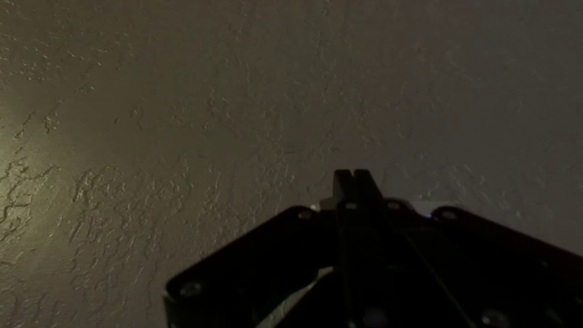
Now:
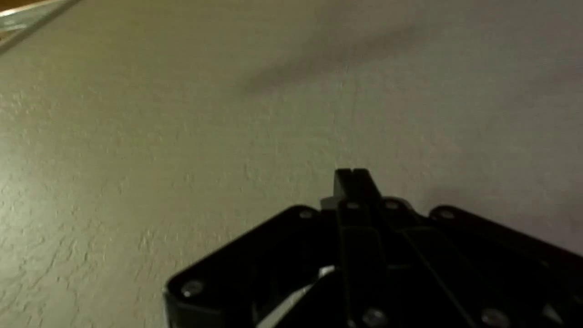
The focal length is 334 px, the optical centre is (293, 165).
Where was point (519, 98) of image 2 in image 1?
[550, 14]
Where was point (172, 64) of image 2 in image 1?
out of view
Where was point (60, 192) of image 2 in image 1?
out of view
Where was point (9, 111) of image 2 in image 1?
out of view
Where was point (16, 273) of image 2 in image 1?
out of view
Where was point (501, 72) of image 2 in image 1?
out of view
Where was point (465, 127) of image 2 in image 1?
[484, 50]
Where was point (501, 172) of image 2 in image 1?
[529, 107]
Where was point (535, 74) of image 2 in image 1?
out of view
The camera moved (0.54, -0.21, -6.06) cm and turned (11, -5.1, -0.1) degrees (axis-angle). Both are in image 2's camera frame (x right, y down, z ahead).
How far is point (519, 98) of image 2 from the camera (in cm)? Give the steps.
Same point in image 1: (550, 14)
Lens distortion: small
Corrected for the turn = (550, 14) rotated by (-11, 5.1, 0.1) degrees = (581, 78)
Parallax in x = 581 − 519 = 62 px
Pixels from centre = 581 − 293 = 288 px
Depth = (focal length × move right − pixels from centre × move ahead) / parallax = (334 × 0.54 − 288 × (-6.06)) / 62 = (180.36 − (-1745.28)) / 62 = 1925.64 / 62 = 31.1 cm
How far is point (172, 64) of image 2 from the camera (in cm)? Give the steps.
Same point in image 1: out of view, so can't triangulate
Depth ≈ 54.4 cm
